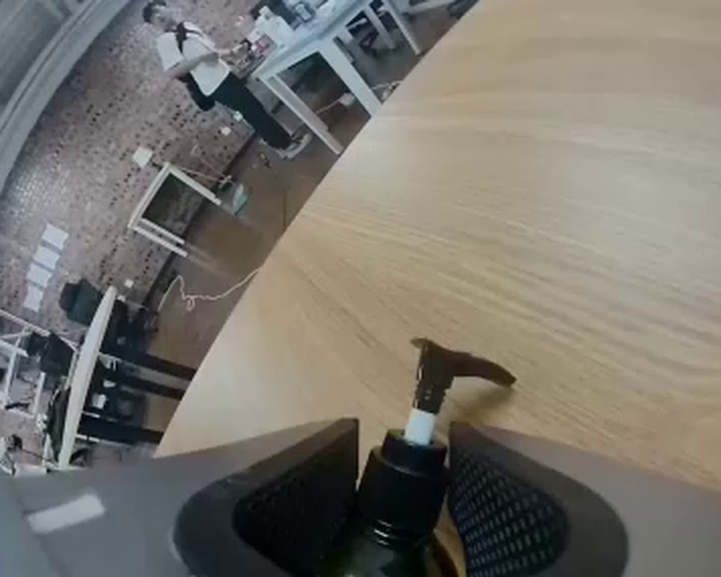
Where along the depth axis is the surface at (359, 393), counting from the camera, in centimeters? Roughly 15.5 centimeters
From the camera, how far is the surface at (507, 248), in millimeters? Roughly 135 millimeters
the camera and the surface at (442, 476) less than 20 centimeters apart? Yes
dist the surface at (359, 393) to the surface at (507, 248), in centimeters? Roughly 10.5 centimeters
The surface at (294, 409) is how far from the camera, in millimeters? Roughly 179 millimeters
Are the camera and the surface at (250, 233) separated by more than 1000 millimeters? Yes
